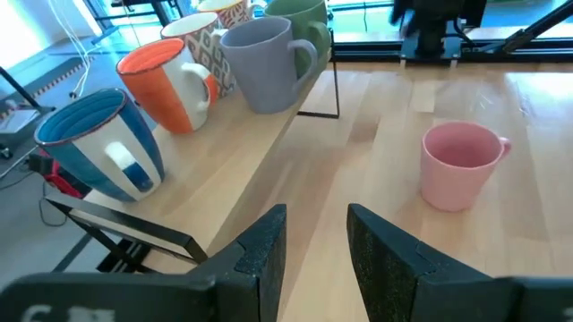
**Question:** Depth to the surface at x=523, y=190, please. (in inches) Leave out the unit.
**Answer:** 15.9

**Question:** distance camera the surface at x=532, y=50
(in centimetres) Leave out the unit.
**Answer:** 60.2

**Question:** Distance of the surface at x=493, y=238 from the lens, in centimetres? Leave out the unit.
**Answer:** 36.7

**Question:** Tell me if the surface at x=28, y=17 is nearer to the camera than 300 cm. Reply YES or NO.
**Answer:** NO

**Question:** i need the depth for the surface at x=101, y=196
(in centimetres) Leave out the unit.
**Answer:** 34.2

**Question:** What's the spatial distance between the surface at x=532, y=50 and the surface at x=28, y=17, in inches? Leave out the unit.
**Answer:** 201.3

